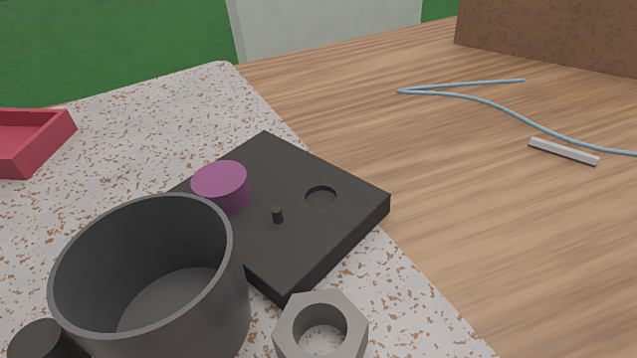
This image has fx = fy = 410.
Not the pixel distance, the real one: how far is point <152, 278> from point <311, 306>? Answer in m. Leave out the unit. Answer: 0.10
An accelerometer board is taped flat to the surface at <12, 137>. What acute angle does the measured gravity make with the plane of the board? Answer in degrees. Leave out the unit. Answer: 90
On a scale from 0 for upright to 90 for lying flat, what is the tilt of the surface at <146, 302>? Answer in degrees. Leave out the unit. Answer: 90
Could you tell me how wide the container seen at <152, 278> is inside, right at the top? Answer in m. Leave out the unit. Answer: 0.07
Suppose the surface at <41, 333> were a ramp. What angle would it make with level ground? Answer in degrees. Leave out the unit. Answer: 0
